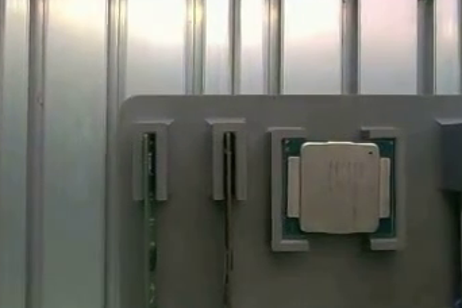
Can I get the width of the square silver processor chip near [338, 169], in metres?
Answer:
0.037
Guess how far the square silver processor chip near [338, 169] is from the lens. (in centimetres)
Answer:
25.1
